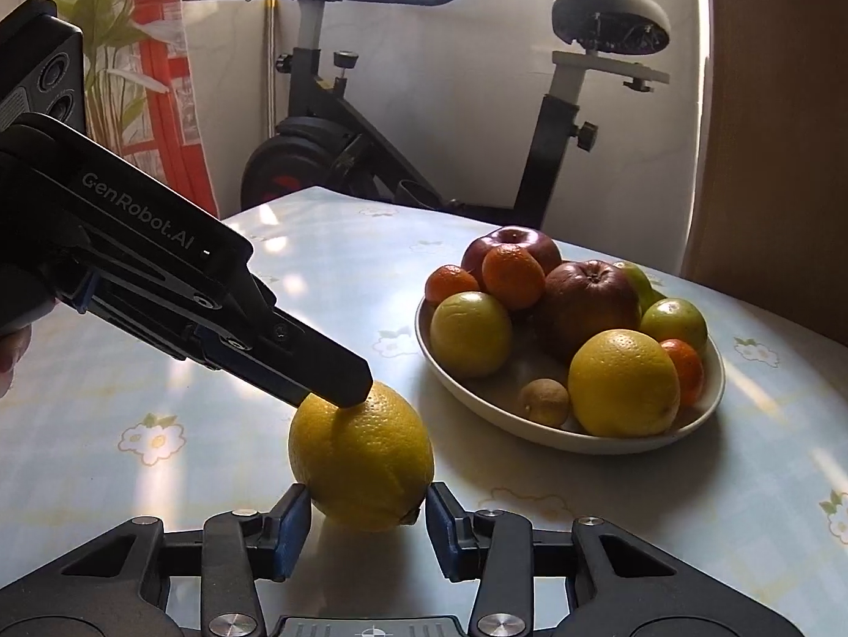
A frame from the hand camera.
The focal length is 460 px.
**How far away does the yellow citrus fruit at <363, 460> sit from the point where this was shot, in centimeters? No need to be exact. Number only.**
13

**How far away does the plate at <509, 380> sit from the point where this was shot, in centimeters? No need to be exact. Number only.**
25

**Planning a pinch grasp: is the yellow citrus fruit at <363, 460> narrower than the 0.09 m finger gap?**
Yes

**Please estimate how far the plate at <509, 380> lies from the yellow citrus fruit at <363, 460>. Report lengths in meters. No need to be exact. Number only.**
0.15

